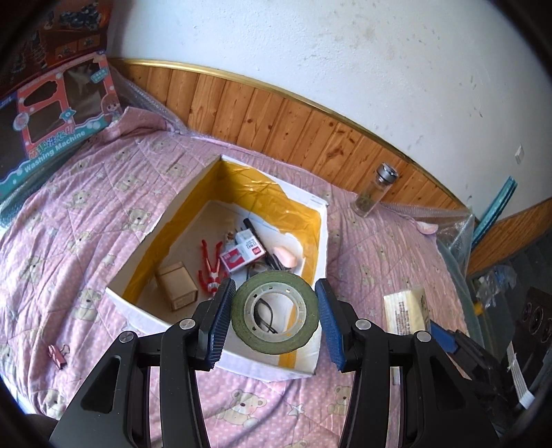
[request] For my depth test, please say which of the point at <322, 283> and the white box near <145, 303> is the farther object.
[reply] white box near <145, 303>
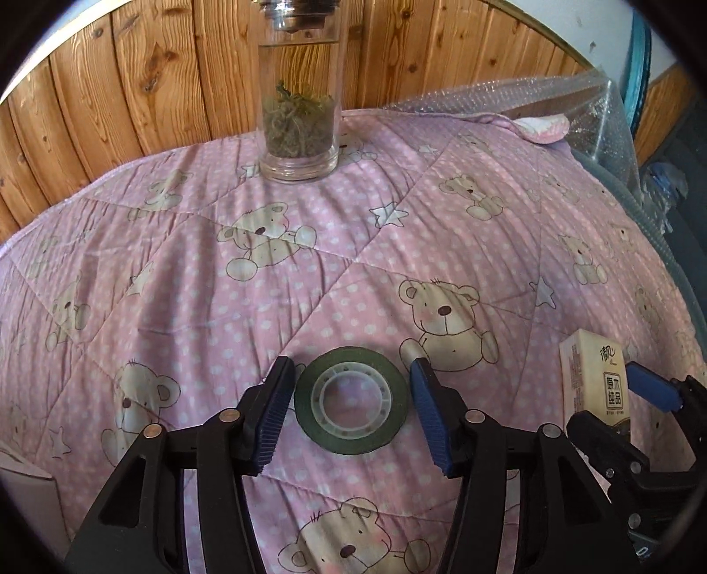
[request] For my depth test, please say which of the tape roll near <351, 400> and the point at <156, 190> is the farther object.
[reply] point at <156, 190>
